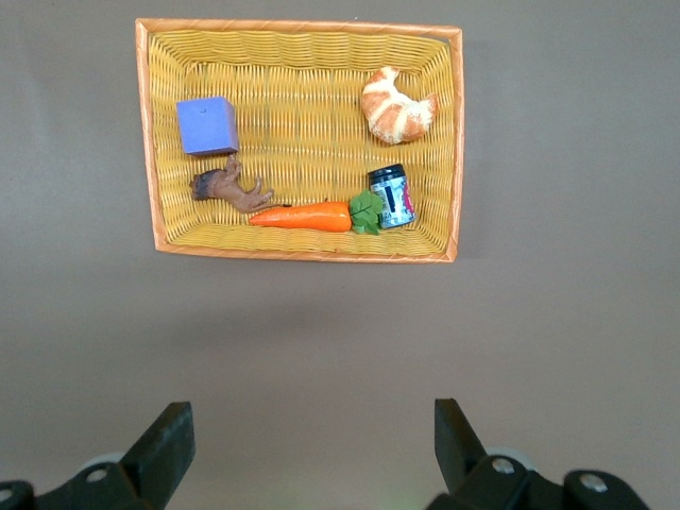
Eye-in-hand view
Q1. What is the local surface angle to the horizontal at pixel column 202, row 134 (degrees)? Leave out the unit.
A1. 5

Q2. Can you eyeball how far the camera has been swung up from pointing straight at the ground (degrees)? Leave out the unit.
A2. 9

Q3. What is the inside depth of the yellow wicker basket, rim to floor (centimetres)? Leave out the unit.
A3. 6.9

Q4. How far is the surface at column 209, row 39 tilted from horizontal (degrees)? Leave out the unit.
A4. 68

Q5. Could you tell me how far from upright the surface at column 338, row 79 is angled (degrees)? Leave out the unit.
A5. 90

